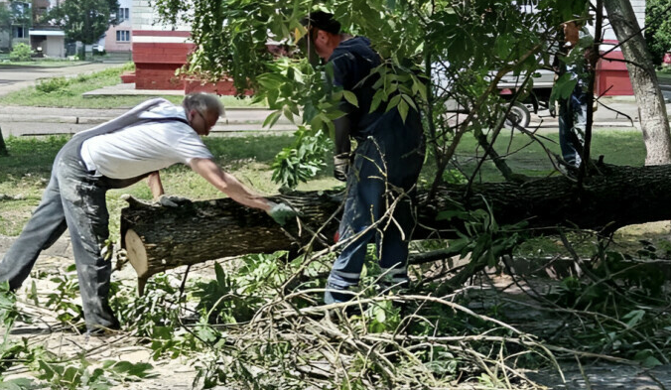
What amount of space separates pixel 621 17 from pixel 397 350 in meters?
5.81

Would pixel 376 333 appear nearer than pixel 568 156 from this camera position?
Yes

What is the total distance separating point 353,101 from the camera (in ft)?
16.9

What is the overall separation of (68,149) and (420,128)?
6.70 ft

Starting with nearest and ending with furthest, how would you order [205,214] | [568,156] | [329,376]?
[329,376], [205,214], [568,156]

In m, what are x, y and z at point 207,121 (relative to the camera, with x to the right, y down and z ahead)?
(-0.73, -0.42, 6.28)

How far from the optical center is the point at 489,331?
5.51 metres

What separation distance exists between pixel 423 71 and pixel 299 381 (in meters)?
1.87

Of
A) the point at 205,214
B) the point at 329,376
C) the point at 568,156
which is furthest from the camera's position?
the point at 568,156

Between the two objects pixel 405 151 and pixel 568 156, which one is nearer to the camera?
pixel 405 151

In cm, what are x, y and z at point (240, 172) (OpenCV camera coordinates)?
(-114, -28, 1315)

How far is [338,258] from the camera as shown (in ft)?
19.6

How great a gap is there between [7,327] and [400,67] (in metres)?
2.54

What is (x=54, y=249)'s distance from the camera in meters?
9.04

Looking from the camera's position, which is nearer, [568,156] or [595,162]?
[595,162]

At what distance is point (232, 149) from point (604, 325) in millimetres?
10354

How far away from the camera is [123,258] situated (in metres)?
6.65

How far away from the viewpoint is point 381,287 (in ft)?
19.3

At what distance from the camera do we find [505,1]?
19.3ft

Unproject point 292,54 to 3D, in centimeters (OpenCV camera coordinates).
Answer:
(-27, -87, 674)

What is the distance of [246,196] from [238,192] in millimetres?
59

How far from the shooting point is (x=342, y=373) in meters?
5.15

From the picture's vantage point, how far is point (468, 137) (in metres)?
17.0
